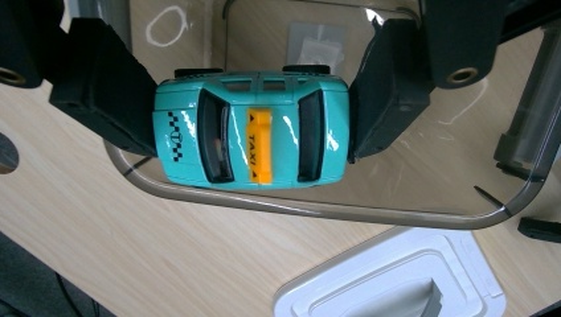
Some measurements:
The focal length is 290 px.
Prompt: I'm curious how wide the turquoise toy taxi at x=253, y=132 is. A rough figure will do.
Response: 34 millimeters

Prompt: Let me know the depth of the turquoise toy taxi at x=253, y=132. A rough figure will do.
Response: 80 millimeters

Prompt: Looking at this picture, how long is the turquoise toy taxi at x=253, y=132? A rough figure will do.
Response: 58 millimeters

